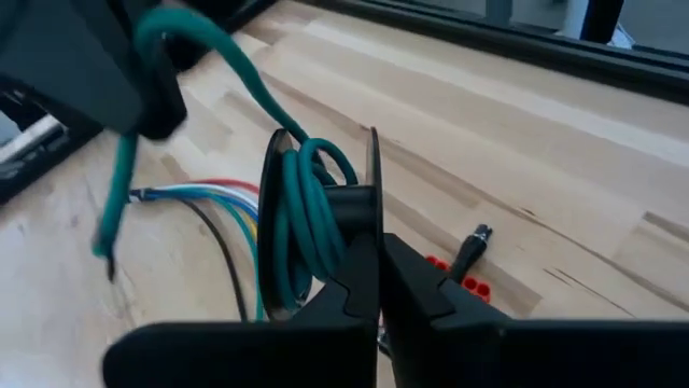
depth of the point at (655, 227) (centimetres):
21.2
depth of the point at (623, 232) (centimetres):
21.6
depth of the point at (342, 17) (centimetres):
48.6
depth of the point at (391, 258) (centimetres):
8.7
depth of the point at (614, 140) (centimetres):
25.3
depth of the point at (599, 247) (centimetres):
21.6
